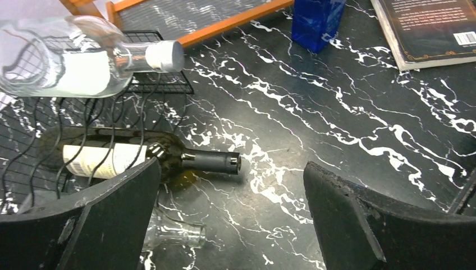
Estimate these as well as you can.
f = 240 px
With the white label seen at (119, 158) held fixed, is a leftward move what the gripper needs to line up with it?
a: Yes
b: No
a: Yes
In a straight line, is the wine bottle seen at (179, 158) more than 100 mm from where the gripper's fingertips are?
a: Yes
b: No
a: Yes
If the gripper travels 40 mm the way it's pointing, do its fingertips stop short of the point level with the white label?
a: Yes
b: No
a: Yes
